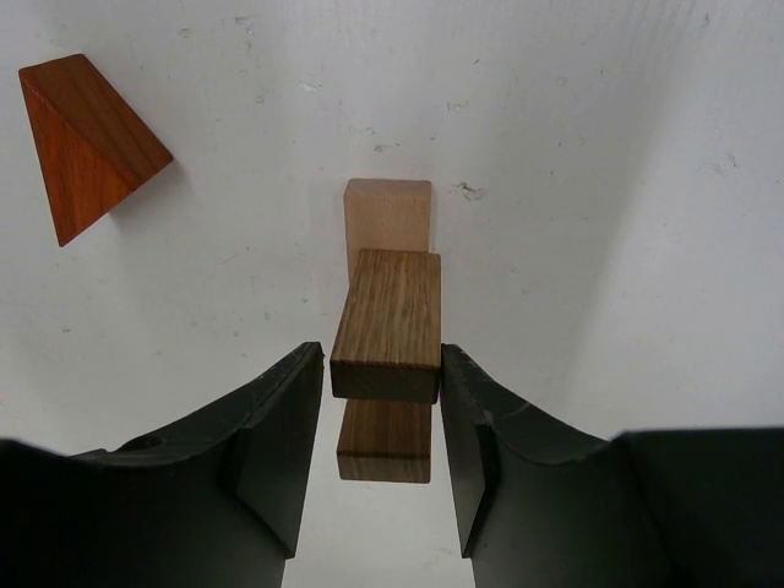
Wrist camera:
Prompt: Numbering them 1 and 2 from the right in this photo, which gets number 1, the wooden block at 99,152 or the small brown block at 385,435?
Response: the small brown block

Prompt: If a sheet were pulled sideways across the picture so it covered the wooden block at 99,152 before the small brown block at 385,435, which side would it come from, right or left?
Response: left

